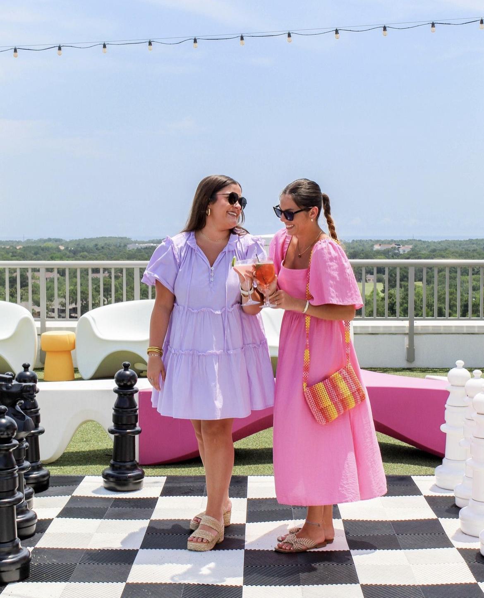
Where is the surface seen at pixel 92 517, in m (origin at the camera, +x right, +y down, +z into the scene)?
(-0.66, 0.97, 3.21)

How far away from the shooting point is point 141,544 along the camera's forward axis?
2.92 meters

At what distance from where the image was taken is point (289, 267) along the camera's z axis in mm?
2893

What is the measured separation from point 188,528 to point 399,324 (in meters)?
5.21

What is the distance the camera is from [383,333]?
7.85 meters

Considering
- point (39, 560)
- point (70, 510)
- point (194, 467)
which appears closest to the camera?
point (39, 560)

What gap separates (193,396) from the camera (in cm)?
283

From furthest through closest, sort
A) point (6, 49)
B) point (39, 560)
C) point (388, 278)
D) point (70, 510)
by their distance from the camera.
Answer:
point (6, 49)
point (388, 278)
point (70, 510)
point (39, 560)

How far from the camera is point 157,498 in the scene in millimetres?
3469

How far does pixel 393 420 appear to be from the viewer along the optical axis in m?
4.04

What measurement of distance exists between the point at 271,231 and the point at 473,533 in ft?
14.7

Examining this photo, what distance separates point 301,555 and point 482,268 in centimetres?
571

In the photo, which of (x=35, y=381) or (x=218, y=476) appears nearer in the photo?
(x=218, y=476)

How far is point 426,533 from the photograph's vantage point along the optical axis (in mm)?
3006

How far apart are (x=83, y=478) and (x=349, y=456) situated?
1632 mm

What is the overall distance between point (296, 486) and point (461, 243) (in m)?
13.2

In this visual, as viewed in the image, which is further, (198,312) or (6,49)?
(6,49)

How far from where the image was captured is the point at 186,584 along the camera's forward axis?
2.57 m

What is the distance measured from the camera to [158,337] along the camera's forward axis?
2936 millimetres

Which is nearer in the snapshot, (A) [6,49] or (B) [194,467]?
(B) [194,467]

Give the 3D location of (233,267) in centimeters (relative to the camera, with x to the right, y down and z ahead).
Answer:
(-3, -12, 269)

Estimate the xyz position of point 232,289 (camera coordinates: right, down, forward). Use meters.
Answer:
(-0.04, -0.04, 2.89)

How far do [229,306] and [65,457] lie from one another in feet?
6.54
